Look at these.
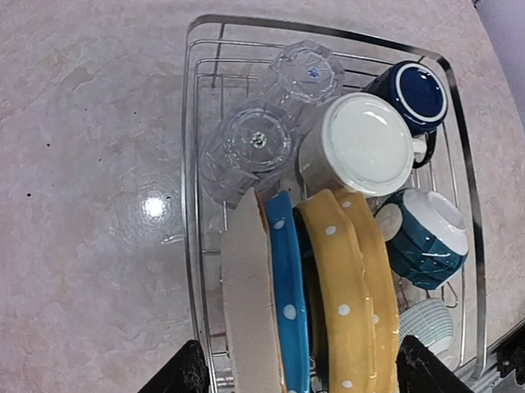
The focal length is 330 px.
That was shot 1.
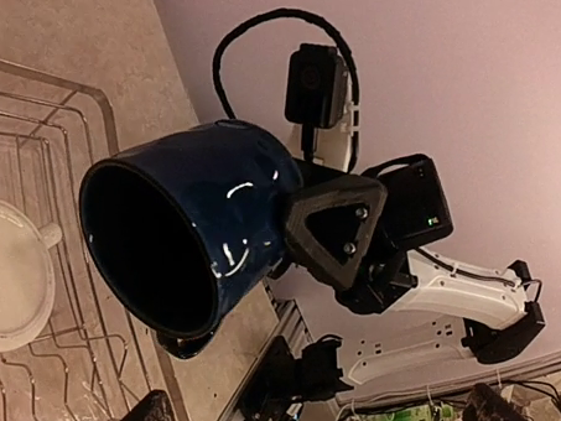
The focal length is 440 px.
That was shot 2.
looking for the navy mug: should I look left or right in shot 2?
Left
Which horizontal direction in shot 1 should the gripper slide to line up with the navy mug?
Right
